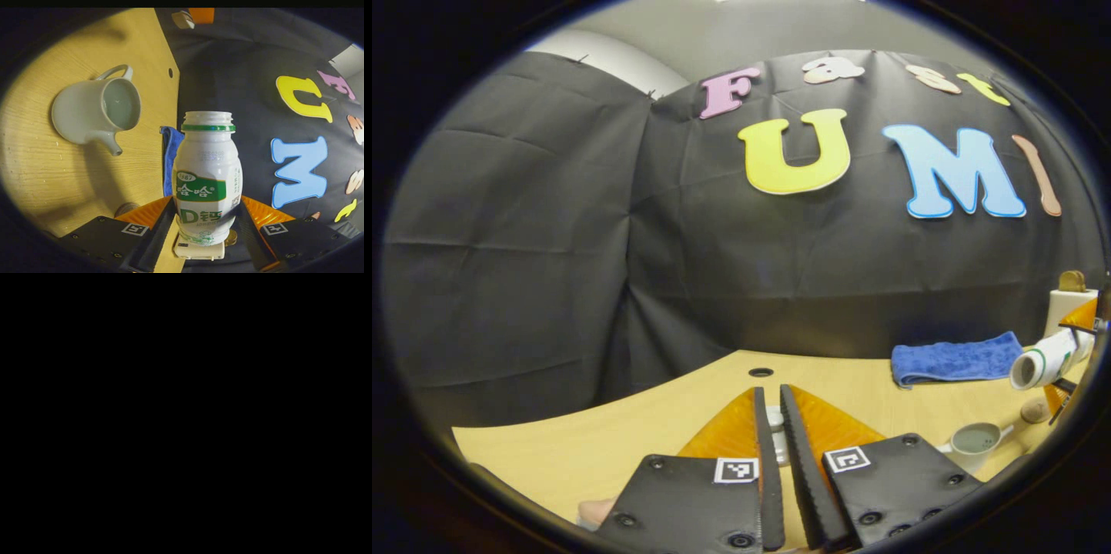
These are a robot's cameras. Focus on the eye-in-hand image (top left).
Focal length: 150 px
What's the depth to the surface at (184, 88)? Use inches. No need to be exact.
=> 23 inches
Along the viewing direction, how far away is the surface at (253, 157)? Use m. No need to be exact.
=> 0.48 metres
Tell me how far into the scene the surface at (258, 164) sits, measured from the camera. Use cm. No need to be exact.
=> 47 centimetres
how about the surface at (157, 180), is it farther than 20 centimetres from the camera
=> yep
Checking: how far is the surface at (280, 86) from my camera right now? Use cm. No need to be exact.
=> 43 centimetres
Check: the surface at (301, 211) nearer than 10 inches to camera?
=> nope
